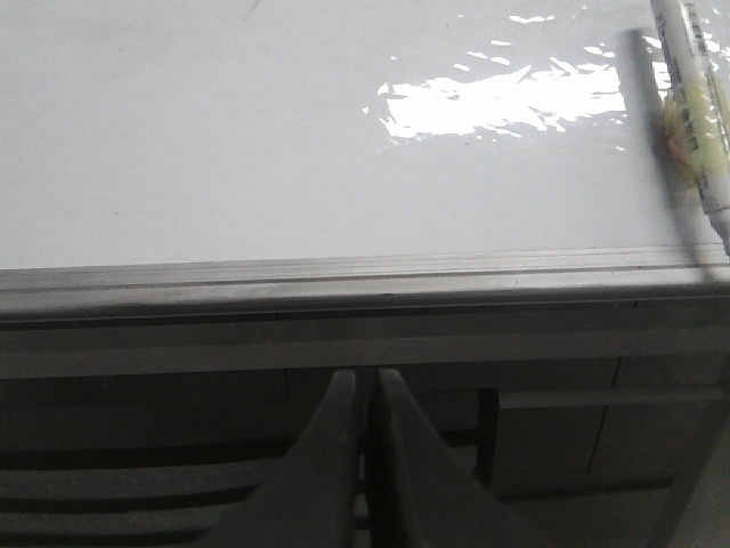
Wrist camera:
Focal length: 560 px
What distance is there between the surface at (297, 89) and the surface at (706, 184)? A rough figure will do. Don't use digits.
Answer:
Eighteen centimetres.
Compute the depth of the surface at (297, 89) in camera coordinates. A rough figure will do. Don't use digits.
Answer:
Twenty-six centimetres.
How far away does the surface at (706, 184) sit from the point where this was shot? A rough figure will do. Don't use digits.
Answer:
Twenty-three centimetres.
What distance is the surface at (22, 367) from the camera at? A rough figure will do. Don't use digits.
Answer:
Twenty-seven centimetres.
